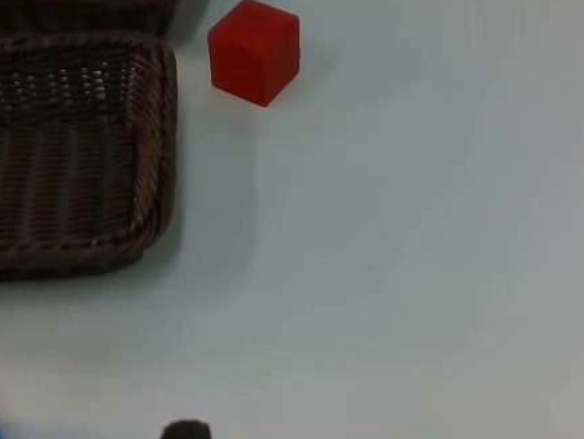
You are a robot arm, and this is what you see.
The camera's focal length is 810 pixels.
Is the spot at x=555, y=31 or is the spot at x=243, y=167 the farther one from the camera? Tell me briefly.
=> Looks like the spot at x=555, y=31.
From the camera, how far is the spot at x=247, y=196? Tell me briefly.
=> Roughly 537 mm.
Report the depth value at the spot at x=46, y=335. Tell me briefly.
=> It's about 463 mm away.
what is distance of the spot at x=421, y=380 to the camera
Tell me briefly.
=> 441 mm.
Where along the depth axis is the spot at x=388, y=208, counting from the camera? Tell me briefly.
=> I'd estimate 528 mm.
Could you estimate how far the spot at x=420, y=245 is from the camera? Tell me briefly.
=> Close to 506 mm.
